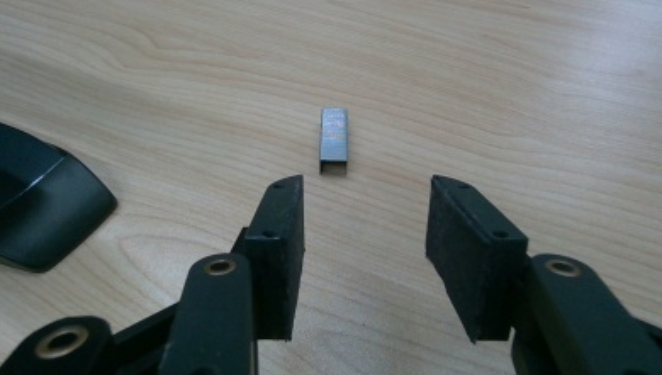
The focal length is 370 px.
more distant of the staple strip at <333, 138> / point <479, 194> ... The staple strip at <333, 138>.
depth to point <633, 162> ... 0.176 m.
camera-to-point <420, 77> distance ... 0.218 m.
